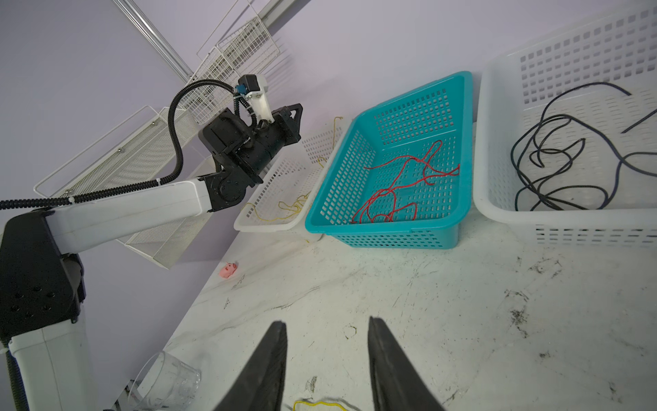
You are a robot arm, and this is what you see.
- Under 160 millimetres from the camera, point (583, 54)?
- No
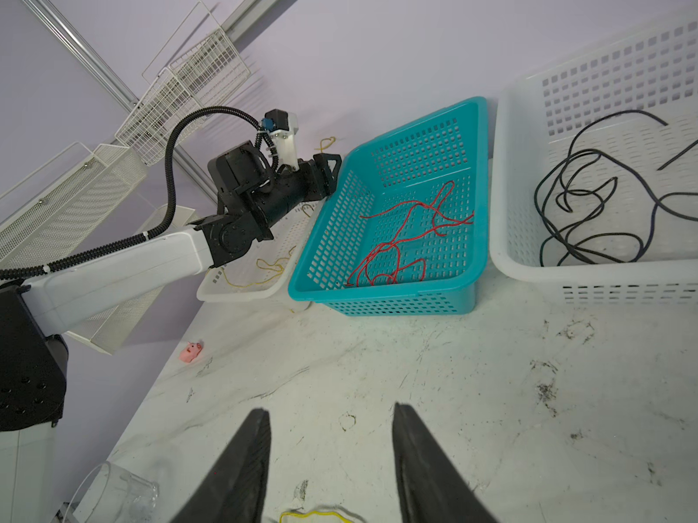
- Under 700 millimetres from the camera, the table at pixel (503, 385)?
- Yes
